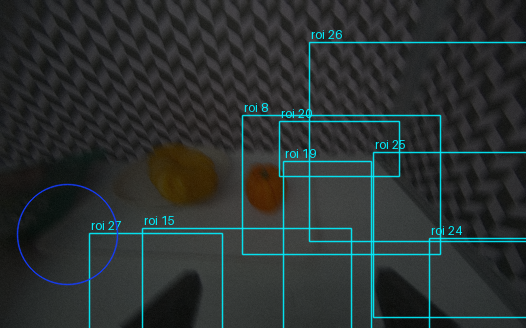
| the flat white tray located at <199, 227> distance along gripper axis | 14.7 centimeters |
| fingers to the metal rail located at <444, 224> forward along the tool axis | 18.9 centimeters |
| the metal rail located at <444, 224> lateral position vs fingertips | right: 29.7 centimeters |
